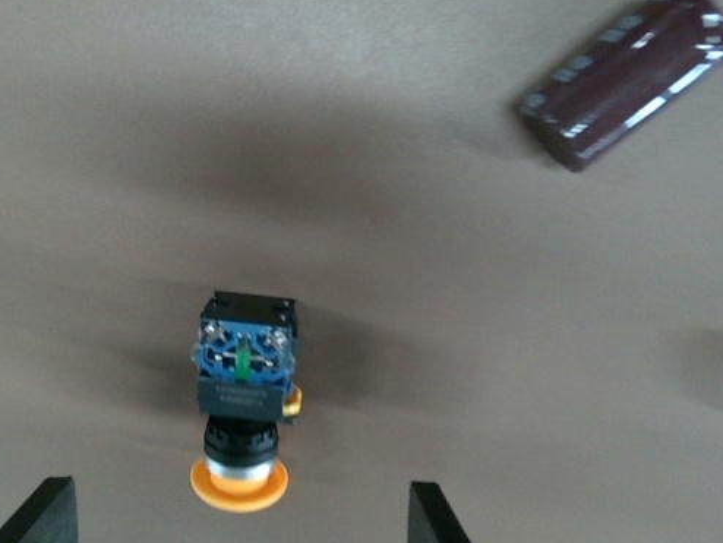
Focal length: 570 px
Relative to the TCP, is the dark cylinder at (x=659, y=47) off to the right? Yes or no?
yes
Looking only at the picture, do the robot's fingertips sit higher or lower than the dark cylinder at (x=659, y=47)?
lower
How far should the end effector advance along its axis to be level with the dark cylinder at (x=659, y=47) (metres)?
0.010 m
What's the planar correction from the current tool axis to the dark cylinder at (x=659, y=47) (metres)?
right: 0.118 m / up: 0.128 m
